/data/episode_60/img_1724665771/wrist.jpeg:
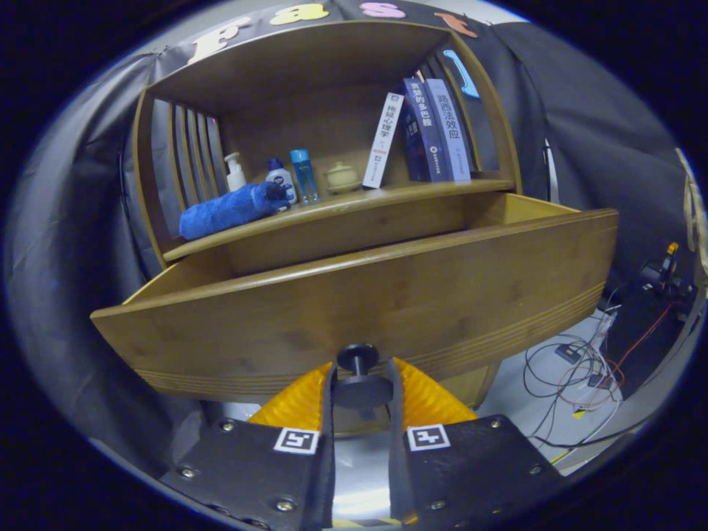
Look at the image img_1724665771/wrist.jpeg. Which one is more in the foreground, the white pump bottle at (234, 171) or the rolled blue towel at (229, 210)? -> The rolled blue towel.
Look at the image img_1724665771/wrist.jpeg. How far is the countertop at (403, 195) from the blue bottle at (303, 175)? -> 31.2 centimetres.
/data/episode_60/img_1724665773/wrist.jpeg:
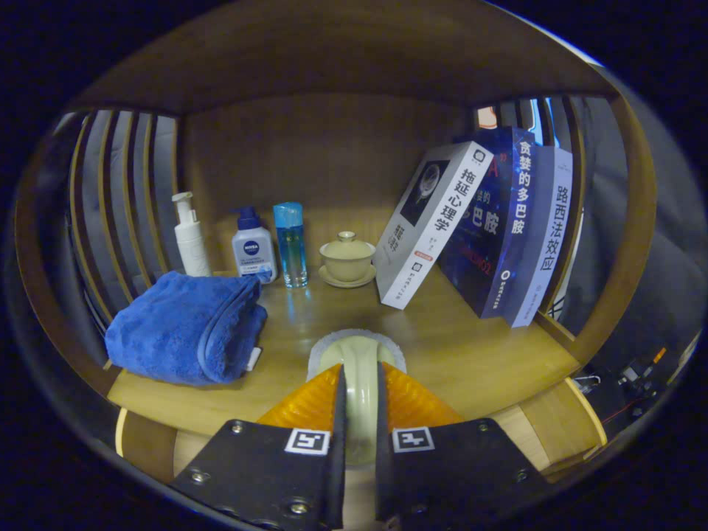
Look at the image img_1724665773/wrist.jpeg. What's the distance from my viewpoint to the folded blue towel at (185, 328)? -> 17.1 centimetres.
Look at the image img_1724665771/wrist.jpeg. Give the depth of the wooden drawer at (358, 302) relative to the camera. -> 13.5 centimetres.
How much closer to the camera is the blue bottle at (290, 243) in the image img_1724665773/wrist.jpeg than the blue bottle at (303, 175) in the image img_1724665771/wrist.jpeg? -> 17.5 centimetres.
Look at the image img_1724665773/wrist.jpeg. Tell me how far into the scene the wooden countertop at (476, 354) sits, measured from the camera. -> 21.4 centimetres.
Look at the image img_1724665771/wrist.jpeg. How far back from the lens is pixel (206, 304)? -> 13.2 centimetres.
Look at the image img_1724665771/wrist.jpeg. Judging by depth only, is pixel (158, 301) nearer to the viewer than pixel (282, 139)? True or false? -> True.
